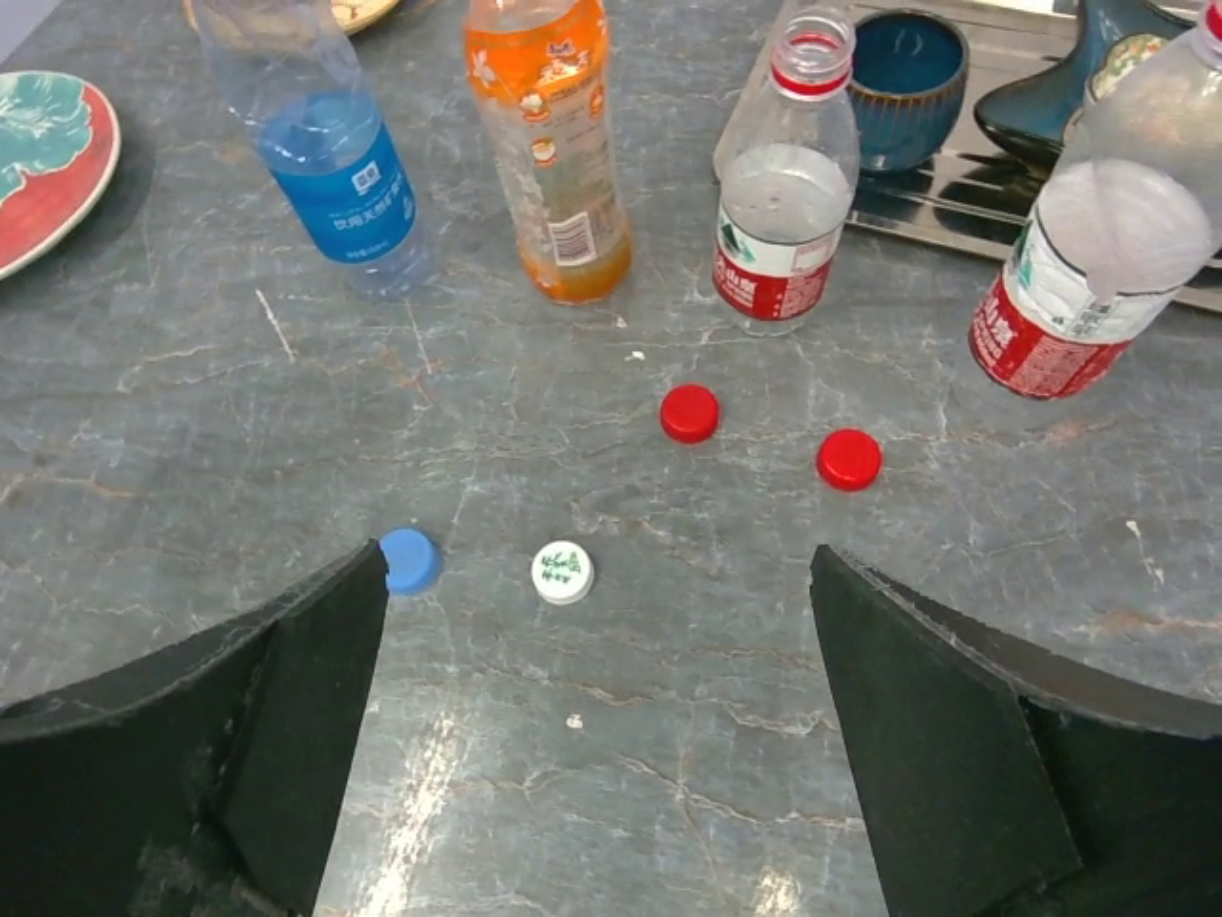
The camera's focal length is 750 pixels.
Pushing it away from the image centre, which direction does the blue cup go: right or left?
right

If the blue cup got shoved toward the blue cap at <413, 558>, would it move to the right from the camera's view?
no

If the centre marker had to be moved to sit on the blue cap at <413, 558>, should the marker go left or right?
left

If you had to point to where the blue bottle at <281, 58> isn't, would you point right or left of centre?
right

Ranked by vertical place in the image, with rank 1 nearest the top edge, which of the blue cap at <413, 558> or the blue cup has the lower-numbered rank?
the blue cup

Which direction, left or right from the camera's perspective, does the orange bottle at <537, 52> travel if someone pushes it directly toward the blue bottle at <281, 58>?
left

